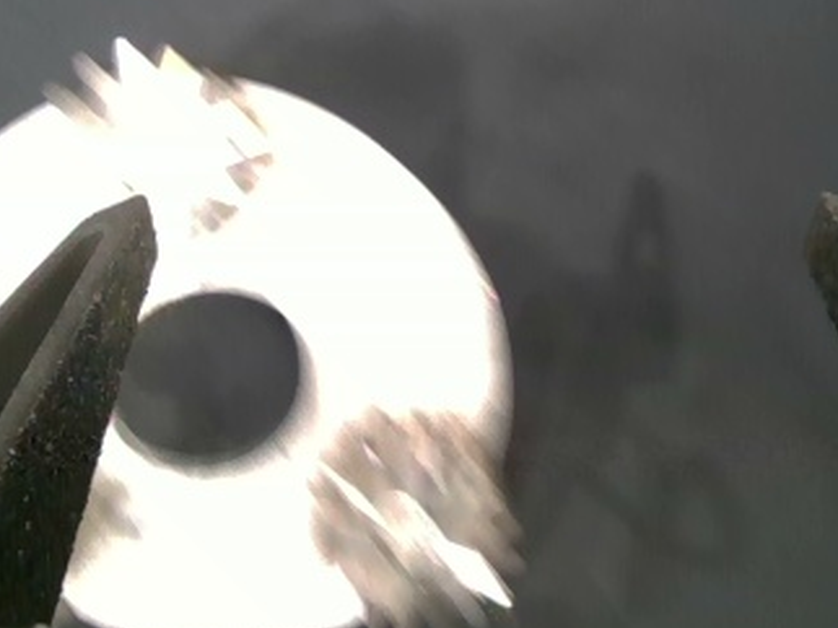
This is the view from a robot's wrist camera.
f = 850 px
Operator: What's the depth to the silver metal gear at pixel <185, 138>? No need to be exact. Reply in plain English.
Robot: The depth of the silver metal gear at pixel <185, 138> is 7 in.
